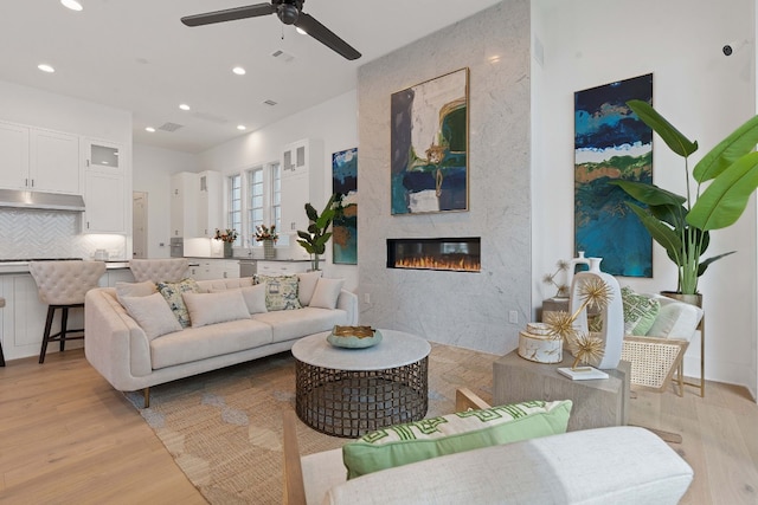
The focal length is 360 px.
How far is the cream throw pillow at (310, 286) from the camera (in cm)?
386.3
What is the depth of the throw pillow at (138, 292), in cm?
285.4
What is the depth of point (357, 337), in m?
2.419
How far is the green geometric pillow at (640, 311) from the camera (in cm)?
209.8
